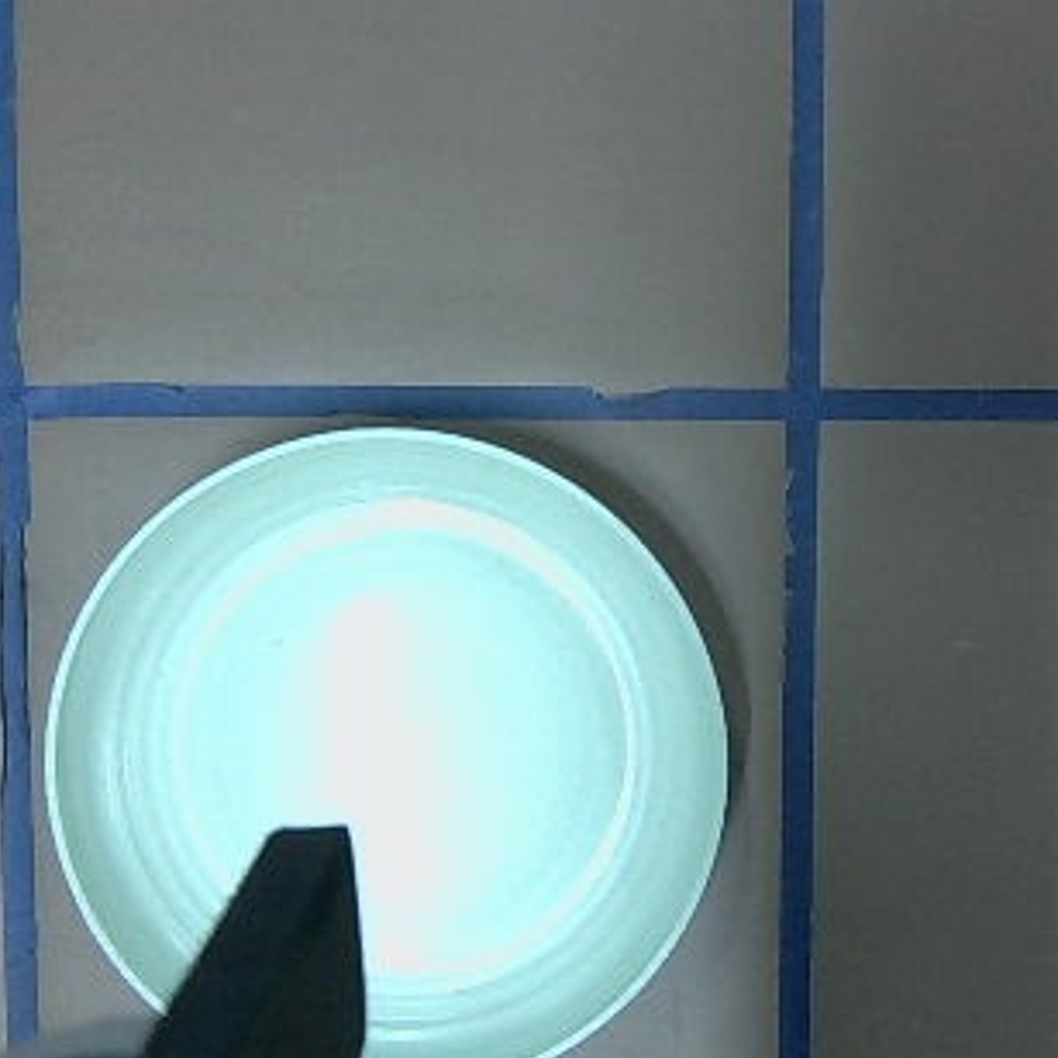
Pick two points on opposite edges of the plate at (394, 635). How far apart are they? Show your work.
Actual span ≈ 19.8 cm
Opposite edges: (82, 618), (700, 890)
Apparent span = sqrt((700 - 82)^2 + (890 - 618)^2) = 675 px
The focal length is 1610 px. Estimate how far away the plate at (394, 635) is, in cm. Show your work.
Distance = focal length * actual span / apparent span = 1610 * 19.8 / 675 = 47.2 cm
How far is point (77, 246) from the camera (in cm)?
48.1
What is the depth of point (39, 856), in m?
0.494
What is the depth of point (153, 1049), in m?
0.112
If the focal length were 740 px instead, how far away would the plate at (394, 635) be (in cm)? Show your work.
Distance = focal length * actual span / apparent span = 740 * 19.8 / 675 = 21.7 cm
